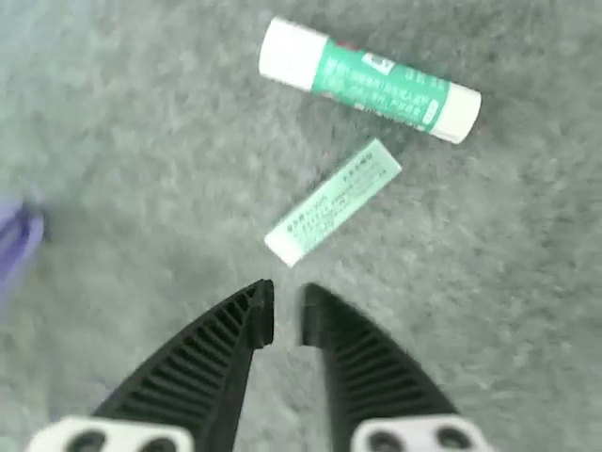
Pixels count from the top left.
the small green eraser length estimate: 0.061 m
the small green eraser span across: 0.017 m
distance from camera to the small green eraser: 0.166 m
